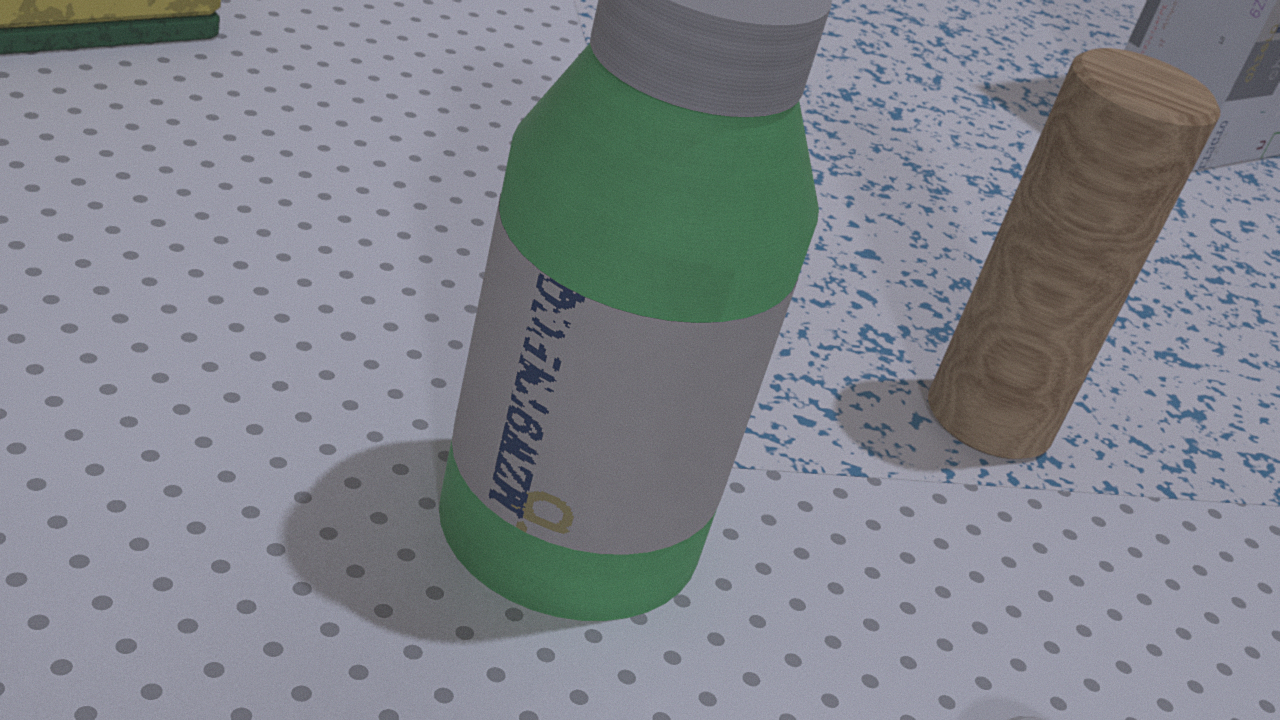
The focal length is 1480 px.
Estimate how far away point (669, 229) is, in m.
0.193
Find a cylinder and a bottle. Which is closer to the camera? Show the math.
Cylinder: at (1070, 248), depth ≈ 26.6 cm
Bottle: at (632, 303), depth ≈ 19.9 cm
Compare the depths: 19.9 < 26.6
Closer: bottle
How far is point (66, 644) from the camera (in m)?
0.208
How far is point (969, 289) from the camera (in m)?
0.346
